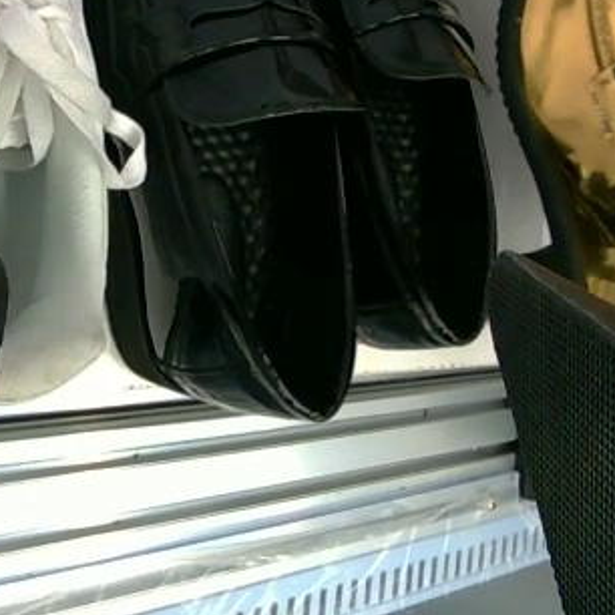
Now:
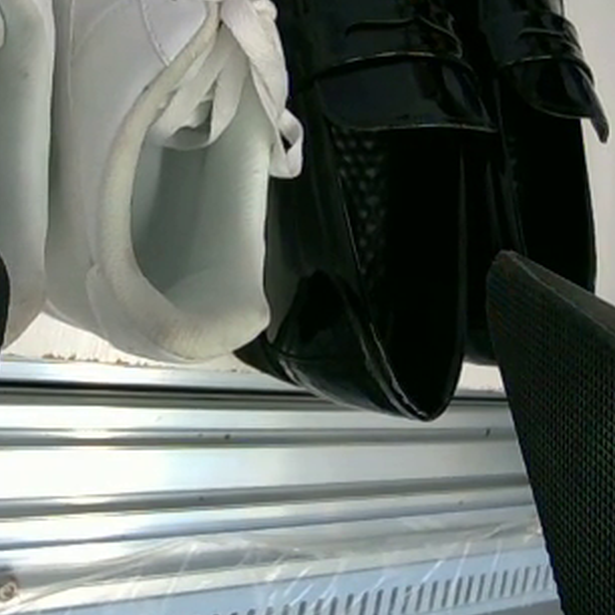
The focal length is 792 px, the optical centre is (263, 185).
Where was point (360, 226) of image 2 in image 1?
[244, 222]
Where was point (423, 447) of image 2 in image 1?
[355, 437]
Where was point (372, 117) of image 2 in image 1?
[221, 112]
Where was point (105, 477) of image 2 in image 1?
[1, 516]
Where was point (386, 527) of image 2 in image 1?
[324, 524]
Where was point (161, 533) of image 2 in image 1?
[75, 564]
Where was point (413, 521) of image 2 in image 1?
[352, 514]
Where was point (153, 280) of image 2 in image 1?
out of view
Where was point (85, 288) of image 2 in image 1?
out of view
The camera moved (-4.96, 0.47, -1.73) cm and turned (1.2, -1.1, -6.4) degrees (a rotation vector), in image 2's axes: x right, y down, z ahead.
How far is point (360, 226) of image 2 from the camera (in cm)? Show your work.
Same point in image 1: (244, 222)
Lens distortion: small
Corrected for the turn = (244, 222) rotated by (-1.2, 1.1, 6.4) degrees = (254, 237)
Parallax in x = 254 - 360 = -106 px
Pixels from centre = 254 - 263 = -9 px
Depth = (focal length × move right - pixels from centre × move ahead) / parallax = (792 × (-4.96) - (-9) × (-1.73)) / (-106) = (-3928.32 - 15.57) / (-106) = -3943.89 / (-106) = 37.2 cm
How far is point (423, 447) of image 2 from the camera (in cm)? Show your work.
Same point in image 1: (355, 437)
Lens distortion: small
Corrected for the turn = (355, 437) rotated by (-1.2, 1.1, 6.4) degrees = (341, 466)
Parallax in x = 341 - 423 = -82 px
Pixels from centre = 341 - 263 = 78 px
Depth = (focal length × move right - pixels from centre × move ahead) / parallax = (792 × (-4.96) - 78 × (-1.73)) / (-82) = (-3928.32 - (-134.94)) / (-82) = -3793.38 / (-82) = 46.3 cm
